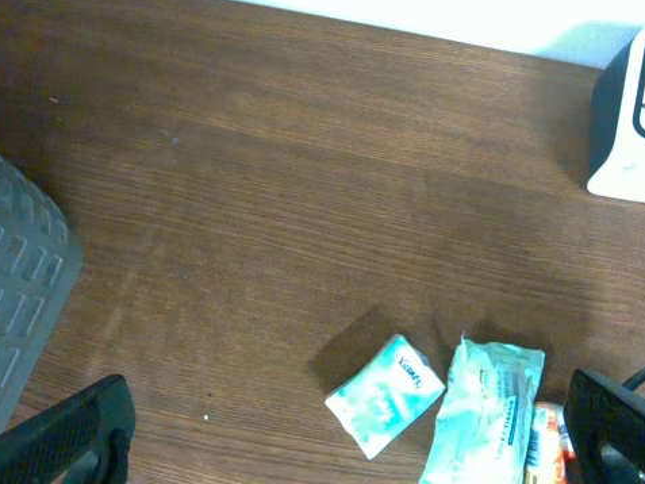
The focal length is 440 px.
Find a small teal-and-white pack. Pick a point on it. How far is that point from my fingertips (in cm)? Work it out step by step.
Where the fingertips would meet: at (348, 396), depth ~ 9.5 cm
Small teal-and-white pack: at (383, 398), depth ~ 31.6 cm
Forward = object depth - fingertip depth = 31.6 - 9.5 = 22.1 cm
Right of the fingertips ~ 2.3 cm
Down from the fingertips ~ 7.9 cm
Straight-line distance = sqrt(forward**2 + right**2 + down**2) = sqrt(22.1**2 + 2.3**2 + 7.9**2) = 23.6 cm
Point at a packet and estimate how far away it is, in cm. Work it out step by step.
Position in the image: (494, 376)
Opposite edges: (441, 409), (530, 425)
Size in the image = sqrt((530 - 441)**2 + (425 - 409)**2) = 90 px
Actual size ~ 6.4 cm
Depth = focal length * actual size / size in the image = 440 * 6.4 / 90 = 31.3 cm
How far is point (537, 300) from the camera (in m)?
0.37
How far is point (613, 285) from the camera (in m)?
0.38
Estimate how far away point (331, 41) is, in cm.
44.4
